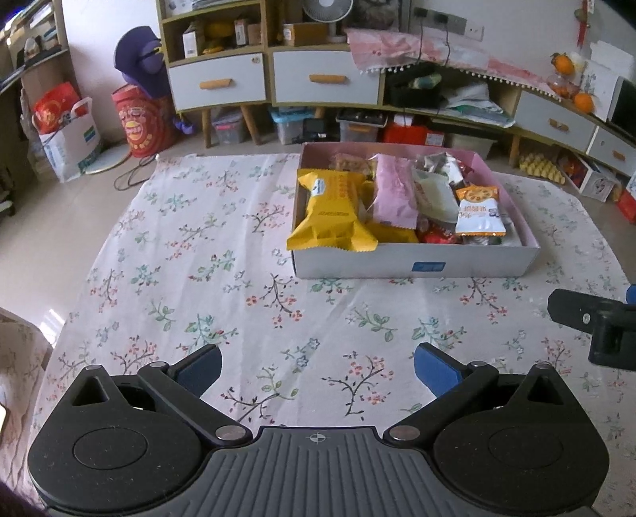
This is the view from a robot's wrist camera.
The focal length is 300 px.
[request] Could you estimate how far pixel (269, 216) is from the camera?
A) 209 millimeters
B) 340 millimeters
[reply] B
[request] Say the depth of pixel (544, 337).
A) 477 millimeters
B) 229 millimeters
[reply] B
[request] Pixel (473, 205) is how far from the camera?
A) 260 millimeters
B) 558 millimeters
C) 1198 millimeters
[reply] A
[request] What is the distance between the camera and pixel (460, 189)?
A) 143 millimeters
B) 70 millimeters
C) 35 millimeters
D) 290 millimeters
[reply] D
